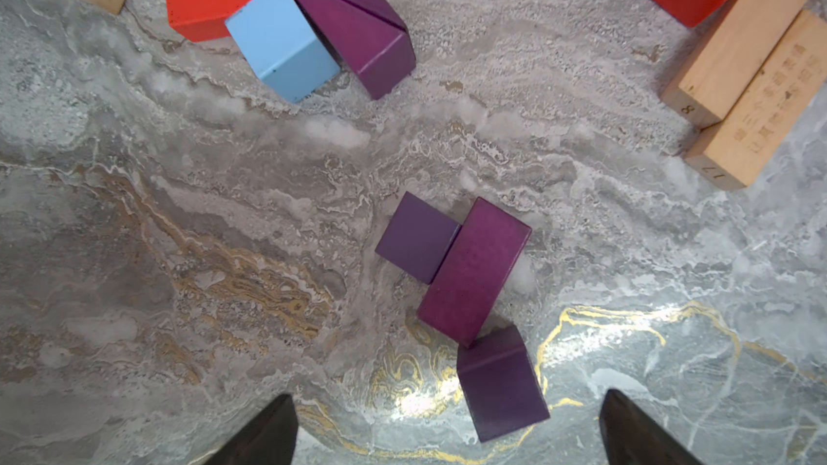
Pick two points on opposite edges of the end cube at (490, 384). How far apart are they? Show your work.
Physical size ≈ 3.0 cm
Endpoints: (463, 395), (533, 369)
Size in pixels = √((533 - 463)² + (395 - 369)²) = 75 px
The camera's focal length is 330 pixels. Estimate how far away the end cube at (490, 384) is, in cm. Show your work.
Distance from the camera = focal length × physical size / size in pixels = 330 × 3.0 / 75 = 13.2 cm
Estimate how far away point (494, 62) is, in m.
0.164
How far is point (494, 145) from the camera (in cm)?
16.4
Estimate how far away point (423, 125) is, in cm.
16.6
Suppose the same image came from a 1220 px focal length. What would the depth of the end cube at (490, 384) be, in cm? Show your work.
Distance from the camera = focal length × physical size / size in pixels = 1220 × 3.0 / 75 = 48.8 cm
